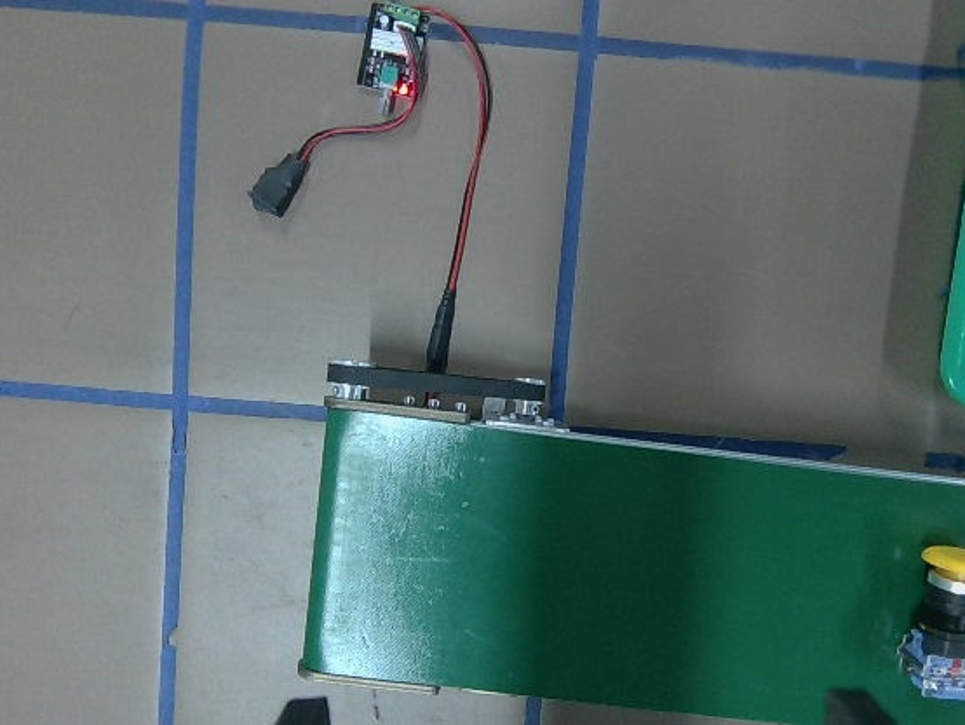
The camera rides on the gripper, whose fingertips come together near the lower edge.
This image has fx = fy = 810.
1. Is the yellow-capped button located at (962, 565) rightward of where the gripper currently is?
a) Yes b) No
a
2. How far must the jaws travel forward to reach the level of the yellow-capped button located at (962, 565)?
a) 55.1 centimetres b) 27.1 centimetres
b
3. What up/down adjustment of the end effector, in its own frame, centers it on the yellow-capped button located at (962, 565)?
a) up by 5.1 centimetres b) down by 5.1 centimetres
b
